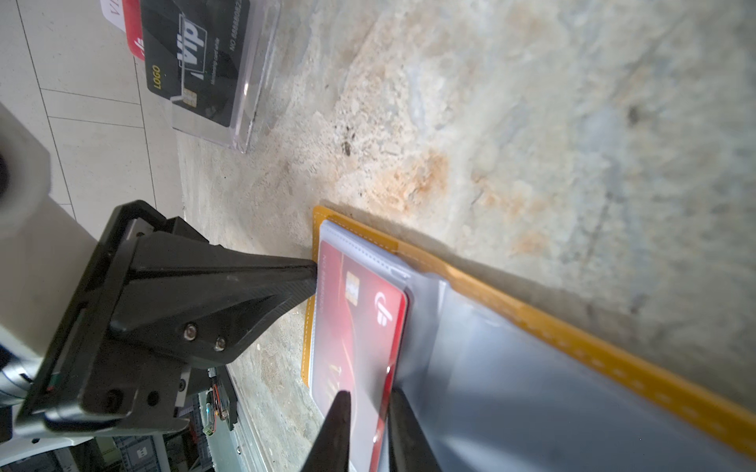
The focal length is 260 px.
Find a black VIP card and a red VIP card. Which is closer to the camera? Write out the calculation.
Black VIP card: pixel (192, 32), depth ≈ 15.9 cm
Red VIP card: pixel (360, 305), depth ≈ 9.8 cm
Compare the depths: 9.8 < 15.9
Closer: red VIP card
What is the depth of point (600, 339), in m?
0.06
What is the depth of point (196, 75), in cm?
17.8
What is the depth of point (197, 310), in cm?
11.0
